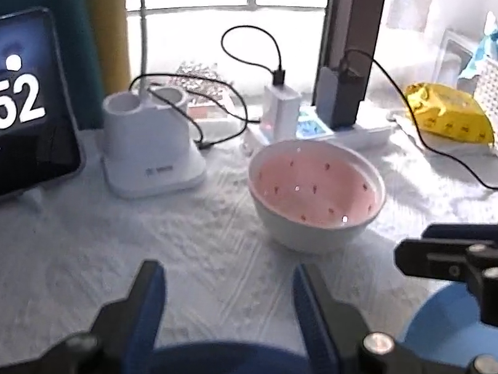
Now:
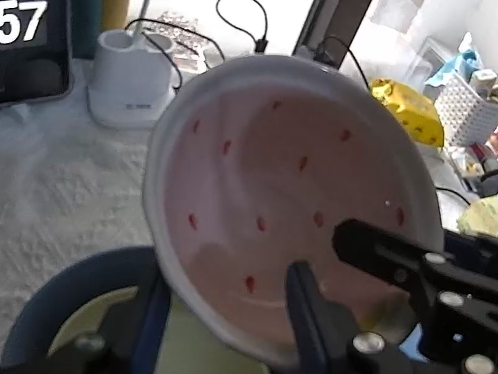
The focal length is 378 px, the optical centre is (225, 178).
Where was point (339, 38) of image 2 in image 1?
[360, 50]
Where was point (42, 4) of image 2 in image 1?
[33, 79]
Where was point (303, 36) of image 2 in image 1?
[323, 56]
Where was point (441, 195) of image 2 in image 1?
out of view
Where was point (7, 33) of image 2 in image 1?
[4, 117]
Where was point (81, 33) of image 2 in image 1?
[84, 102]
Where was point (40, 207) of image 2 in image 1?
[67, 300]
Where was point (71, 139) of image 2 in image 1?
[91, 218]
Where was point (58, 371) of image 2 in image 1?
on the gripper
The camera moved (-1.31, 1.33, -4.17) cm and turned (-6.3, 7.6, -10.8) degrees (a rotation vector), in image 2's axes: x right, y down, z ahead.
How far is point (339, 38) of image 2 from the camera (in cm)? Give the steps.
Same point in image 1: (360, 50)
Lens distortion: too large to triangulate
Depth ≈ 59.8 cm
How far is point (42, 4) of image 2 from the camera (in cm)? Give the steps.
Same point in image 1: (33, 79)
Lens distortion: too large to triangulate
Depth ≈ 33.4 cm
